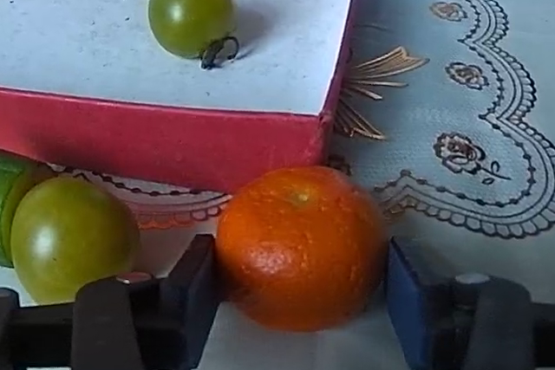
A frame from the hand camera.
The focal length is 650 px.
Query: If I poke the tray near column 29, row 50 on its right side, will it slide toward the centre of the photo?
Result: No
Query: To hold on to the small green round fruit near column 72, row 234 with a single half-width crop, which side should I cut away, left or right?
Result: Right
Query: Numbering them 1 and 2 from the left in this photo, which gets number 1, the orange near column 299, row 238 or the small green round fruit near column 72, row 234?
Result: The small green round fruit
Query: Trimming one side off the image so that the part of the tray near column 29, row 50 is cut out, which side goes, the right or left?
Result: Left
